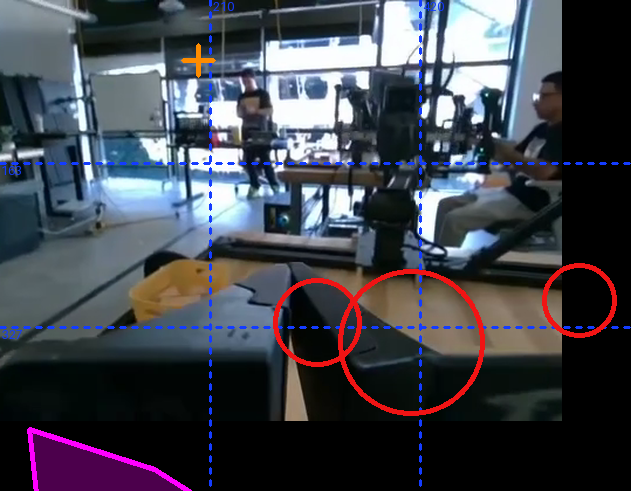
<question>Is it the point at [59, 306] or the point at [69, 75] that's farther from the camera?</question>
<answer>point at [69, 75]</answer>
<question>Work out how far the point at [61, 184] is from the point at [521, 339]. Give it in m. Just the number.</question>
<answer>4.53</answer>
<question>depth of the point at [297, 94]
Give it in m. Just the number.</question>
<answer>4.64</answer>
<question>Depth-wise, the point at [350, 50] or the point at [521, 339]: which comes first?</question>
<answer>point at [521, 339]</answer>
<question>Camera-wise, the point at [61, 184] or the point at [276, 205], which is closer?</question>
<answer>point at [276, 205]</answer>
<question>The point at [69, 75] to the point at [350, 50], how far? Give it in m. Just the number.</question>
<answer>3.38</answer>
